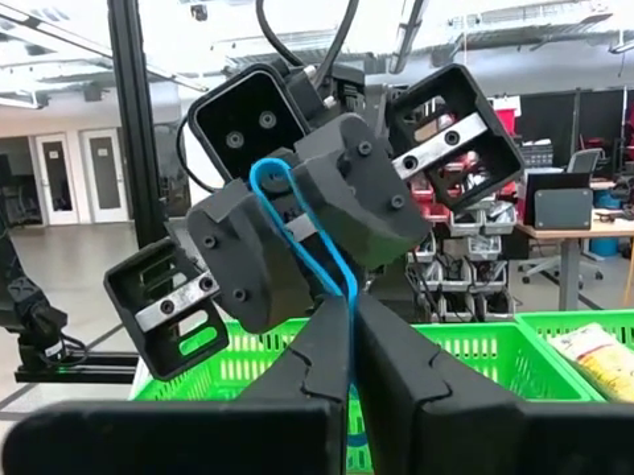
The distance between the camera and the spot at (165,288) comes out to nineteen centimetres.
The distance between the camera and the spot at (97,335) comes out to two hundred eighty centimetres.
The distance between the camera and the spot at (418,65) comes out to four hundred forty-one centimetres.
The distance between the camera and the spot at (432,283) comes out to two hundred eighteen centimetres.
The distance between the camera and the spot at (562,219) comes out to one hundred ninety-seven centimetres.
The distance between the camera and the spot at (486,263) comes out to two hundred fourteen centimetres.
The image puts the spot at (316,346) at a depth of seven centimetres.
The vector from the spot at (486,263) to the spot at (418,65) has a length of two hundred ninety-eight centimetres.
